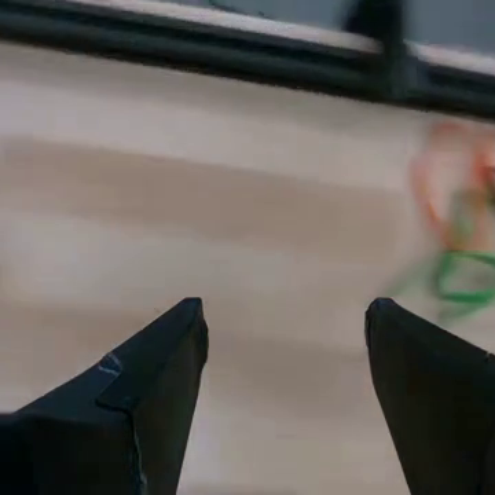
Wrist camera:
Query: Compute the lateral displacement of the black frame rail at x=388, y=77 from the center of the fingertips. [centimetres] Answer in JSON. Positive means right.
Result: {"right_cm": 6}
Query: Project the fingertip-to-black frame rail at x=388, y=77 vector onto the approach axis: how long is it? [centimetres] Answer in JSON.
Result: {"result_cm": 17}
